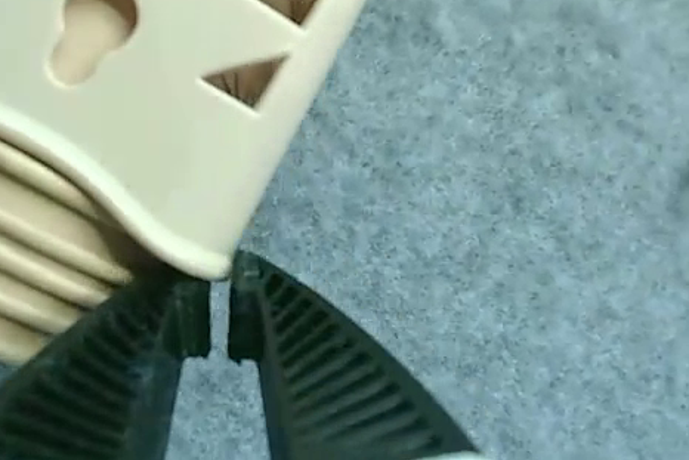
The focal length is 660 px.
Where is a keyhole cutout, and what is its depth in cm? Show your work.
Location: (99, 14)
Edges: (63, 26), (125, 42)
Size in the image = √((125 - 63)² + (42 - 26)²) = 64 px
True size ≈ 1.1 cm
Depth = focal length × true size / size in the image = 660 × 1.1 / 64 = 11.3 cm
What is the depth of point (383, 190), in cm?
20.3
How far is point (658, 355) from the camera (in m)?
0.23
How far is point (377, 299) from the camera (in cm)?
20.5
